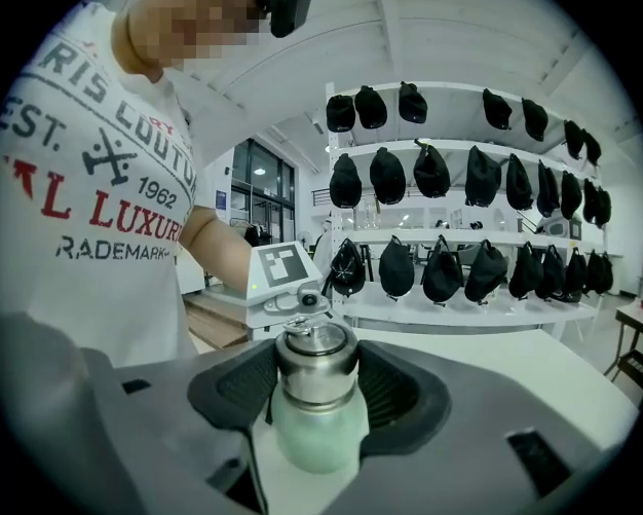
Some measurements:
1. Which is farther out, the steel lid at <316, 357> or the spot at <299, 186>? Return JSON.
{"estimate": "spot at <299, 186>"}
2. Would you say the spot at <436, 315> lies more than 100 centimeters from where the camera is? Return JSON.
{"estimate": false}
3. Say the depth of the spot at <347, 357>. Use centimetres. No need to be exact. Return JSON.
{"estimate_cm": 9}
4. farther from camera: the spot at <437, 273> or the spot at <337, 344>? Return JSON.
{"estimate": "spot at <437, 273>"}
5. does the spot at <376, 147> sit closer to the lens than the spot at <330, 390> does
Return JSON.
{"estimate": false}
